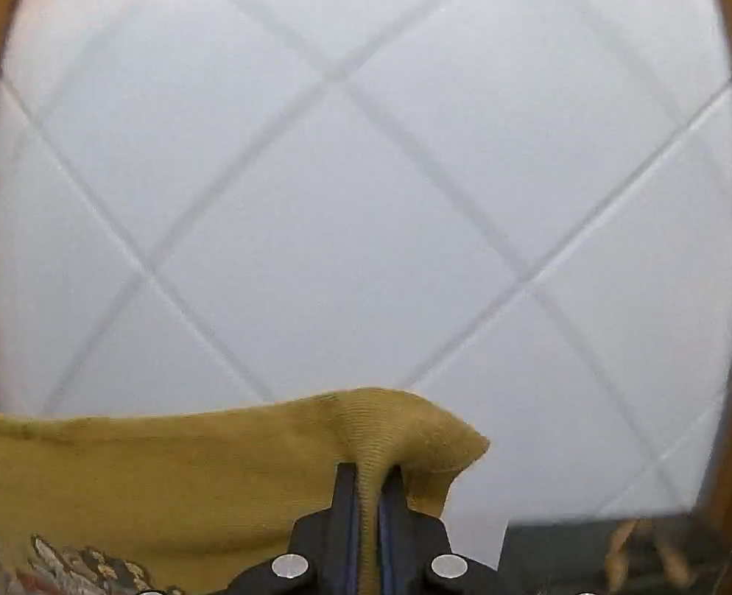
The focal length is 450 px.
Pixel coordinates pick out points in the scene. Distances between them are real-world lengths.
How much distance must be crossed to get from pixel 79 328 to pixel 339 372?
19.20 inches

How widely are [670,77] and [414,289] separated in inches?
24.14

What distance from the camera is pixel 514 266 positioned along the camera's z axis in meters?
0.67

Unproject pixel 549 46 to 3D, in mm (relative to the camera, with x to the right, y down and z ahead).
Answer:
(293, -419, 617)

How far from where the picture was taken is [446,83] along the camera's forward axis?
2.088 ft

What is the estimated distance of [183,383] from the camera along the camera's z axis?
0.71 meters

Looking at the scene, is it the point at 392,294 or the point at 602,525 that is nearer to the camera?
the point at 602,525

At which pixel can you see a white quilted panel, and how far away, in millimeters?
(370, 191), 663 millimeters

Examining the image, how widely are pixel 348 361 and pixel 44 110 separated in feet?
2.52

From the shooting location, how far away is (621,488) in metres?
0.70

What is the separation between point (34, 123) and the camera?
674 millimetres

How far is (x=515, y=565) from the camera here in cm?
37.6

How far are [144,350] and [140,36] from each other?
1.871 ft

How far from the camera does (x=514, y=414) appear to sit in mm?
692

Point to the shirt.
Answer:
(112, 500)

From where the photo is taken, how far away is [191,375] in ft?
2.34

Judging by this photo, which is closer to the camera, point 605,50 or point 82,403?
point 605,50

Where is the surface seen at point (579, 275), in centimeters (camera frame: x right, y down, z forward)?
(33.4, -4.2, 66.1)
